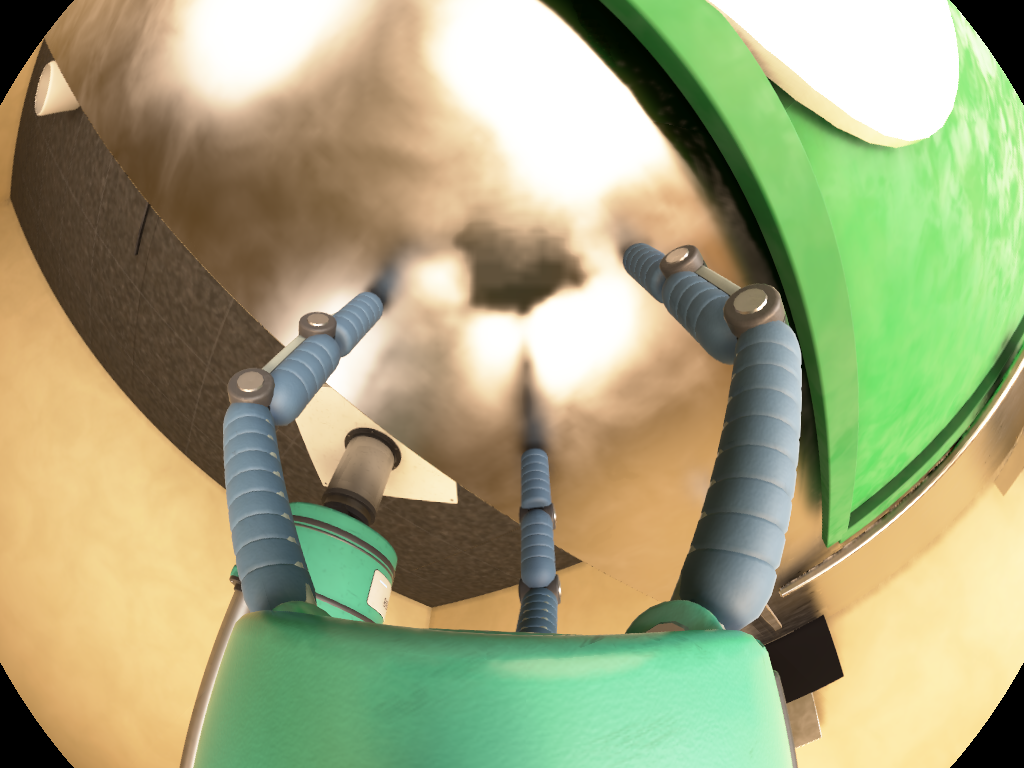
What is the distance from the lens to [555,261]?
0.472 feet

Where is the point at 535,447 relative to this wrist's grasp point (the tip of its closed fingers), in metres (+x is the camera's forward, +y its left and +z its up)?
(0.038, -0.014, -0.054)

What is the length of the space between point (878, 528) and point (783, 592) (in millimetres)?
186

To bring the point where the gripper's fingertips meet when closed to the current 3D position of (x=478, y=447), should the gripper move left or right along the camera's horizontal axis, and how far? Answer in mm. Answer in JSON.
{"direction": "left", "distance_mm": 20}

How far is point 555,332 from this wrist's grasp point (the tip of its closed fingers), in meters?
0.022

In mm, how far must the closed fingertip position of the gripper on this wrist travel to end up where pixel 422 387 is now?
53

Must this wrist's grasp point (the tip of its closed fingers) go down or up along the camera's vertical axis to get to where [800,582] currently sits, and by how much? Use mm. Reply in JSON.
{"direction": "down", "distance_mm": 322}

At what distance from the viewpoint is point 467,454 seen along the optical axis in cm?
20.9

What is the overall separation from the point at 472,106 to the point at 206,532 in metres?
2.724

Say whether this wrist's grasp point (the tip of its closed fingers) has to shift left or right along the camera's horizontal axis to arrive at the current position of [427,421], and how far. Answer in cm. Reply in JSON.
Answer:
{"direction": "left", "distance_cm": 4.8}

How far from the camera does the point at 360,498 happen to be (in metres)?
0.830

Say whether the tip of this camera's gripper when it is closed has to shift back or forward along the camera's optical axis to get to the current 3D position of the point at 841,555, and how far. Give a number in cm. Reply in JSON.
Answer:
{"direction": "forward", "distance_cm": 13.5}

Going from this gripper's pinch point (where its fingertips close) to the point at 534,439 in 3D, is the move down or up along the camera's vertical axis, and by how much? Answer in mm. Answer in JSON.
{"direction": "down", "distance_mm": 48}

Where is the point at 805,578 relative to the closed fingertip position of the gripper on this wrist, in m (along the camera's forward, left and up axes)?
(0.177, -0.448, -0.313)

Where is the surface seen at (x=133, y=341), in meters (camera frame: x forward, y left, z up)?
(1.180, 2.216, 0.249)

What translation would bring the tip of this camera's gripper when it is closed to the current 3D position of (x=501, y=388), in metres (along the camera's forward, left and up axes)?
(0.015, 0.006, -0.018)

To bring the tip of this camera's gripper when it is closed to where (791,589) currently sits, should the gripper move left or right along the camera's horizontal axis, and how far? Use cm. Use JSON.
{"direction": "right", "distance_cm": 43.7}

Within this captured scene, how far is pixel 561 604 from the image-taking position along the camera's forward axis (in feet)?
6.287

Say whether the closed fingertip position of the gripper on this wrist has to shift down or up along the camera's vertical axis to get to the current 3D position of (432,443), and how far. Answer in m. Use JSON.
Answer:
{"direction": "down", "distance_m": 0.052}
